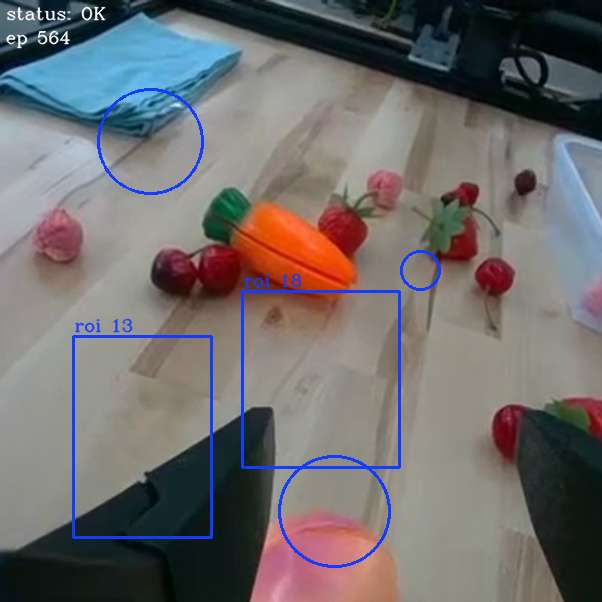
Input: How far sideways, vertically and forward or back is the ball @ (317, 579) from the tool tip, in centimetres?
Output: Looks like 1.9 centimeters left, 8.3 centimeters down and 5.2 centimeters forward.
